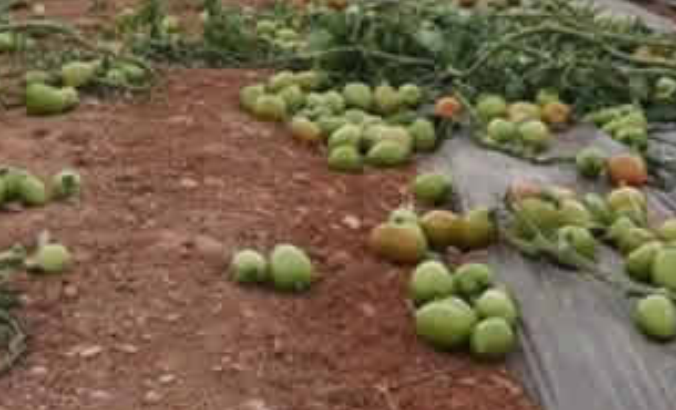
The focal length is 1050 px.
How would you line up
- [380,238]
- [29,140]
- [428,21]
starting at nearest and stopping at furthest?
1. [380,238]
2. [29,140]
3. [428,21]

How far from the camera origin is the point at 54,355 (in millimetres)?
1999

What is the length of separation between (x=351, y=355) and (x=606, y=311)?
562 mm

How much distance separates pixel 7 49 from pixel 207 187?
1552 mm

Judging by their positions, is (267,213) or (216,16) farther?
(216,16)

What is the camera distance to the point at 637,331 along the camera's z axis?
2194mm

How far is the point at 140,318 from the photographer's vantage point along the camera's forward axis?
84.4 inches

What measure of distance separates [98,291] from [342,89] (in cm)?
157

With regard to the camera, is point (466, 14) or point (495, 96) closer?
point (495, 96)

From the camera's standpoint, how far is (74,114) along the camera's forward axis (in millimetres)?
3357

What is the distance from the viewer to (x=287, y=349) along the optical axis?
2.08 meters

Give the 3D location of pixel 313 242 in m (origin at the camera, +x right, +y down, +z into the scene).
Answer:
(-0.06, 0.09, 2.55)

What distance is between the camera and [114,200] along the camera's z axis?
2695mm

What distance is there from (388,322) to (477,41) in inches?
69.0

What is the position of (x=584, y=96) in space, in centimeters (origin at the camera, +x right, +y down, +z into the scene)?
(82, -37, 358)

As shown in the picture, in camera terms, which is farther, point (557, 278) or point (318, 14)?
point (318, 14)

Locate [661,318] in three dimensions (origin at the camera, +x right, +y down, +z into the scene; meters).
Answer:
(0.64, 0.22, 2.15)

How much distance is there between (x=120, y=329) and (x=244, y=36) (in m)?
2.14

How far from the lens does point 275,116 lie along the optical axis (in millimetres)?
3421

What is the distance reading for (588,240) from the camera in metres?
2.45

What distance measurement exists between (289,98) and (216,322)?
146 centimetres

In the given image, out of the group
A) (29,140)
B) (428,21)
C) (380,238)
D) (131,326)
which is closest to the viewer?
(131,326)

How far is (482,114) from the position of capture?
330 centimetres
